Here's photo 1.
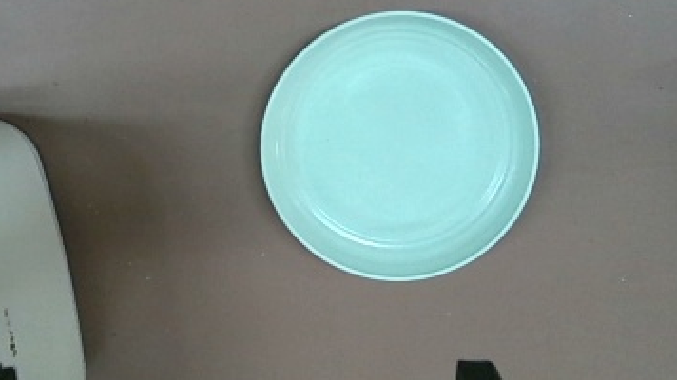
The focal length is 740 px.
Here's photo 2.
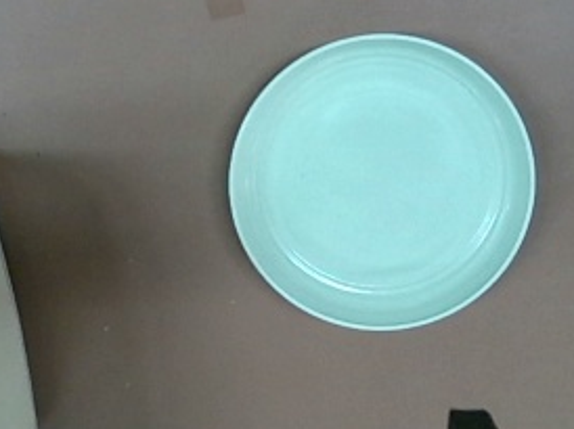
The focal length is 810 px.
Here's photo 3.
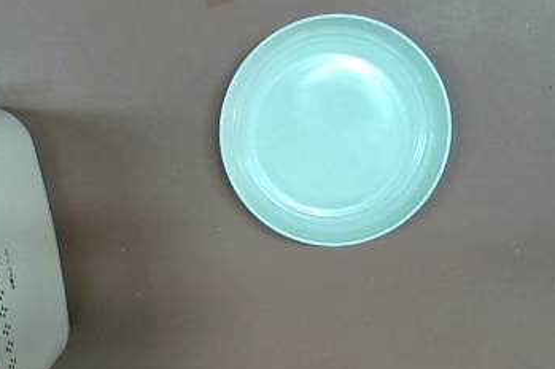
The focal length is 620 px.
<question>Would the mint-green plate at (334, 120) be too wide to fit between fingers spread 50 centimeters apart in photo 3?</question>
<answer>no</answer>
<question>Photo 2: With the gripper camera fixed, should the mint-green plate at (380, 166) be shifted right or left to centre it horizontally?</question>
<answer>left</answer>
